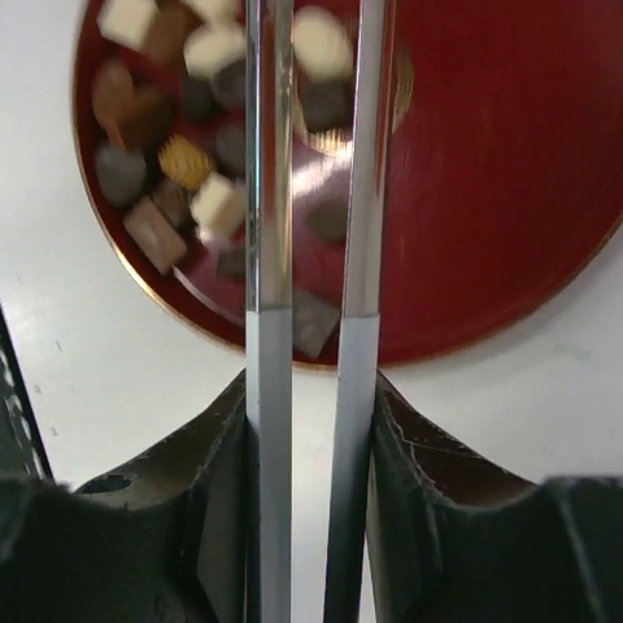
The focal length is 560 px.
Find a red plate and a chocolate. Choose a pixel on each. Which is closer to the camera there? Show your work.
Red plate: at (535, 87), depth ≈ 27.7 cm
Chocolate: at (160, 243), depth ≈ 30.5 cm
Compare the depths: 27.7 < 30.5
Answer: red plate
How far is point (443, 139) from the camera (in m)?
0.287
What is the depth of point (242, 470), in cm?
9.9
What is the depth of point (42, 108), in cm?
34.3
